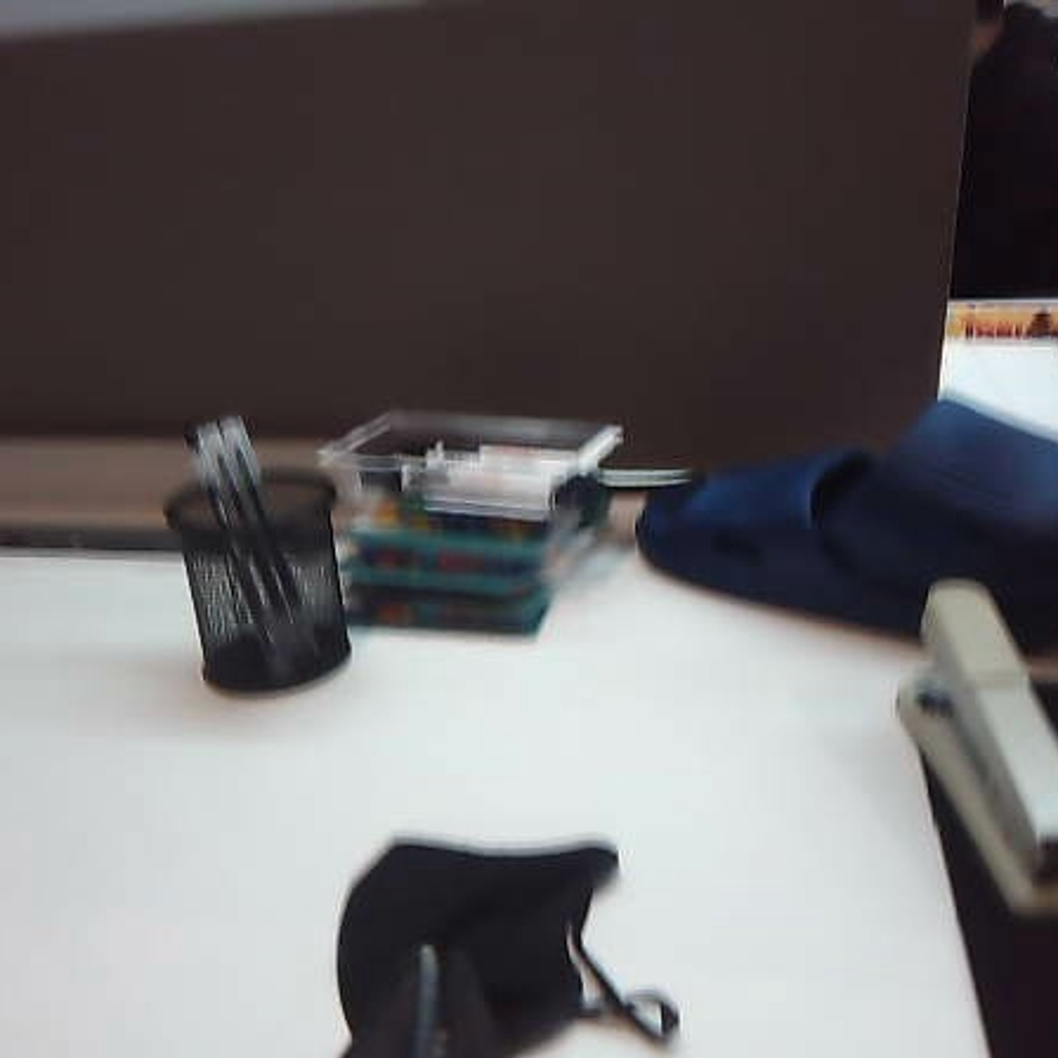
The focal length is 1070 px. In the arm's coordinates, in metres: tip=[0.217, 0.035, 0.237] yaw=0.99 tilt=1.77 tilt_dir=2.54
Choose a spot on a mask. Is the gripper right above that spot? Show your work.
Mask: pixel (501, 908)
Where the gripper would land: below the image
Error right in the image ≈ -0.021 m
Error up in the image ≈ 0.270 m
Image right, in the arm's axes = (cos(yaw), sin(yaw)) = (cos(0.99), sin(0.99)) = (0.549, 0.836)
Image up, in the arm's axes = (-sin(yaw), cos(yaw)) = (-0.836, 0.549)
Move = error right * image right + error up * image up = -0.021 * (0.549, 0.836) + 0.270 * (-0.836, 0.549) = (-0.237, 0.131) m
Target = tip + move = (0.217, 0.035) + (-0.237, 0.131) = (-0.020, 0.166) m
Distance to move = sqrt((-0.237)^2 + 0.131^2) = 0.271 m
Lined up (within 0.02 m)? 0.271 >= 0.02, so no
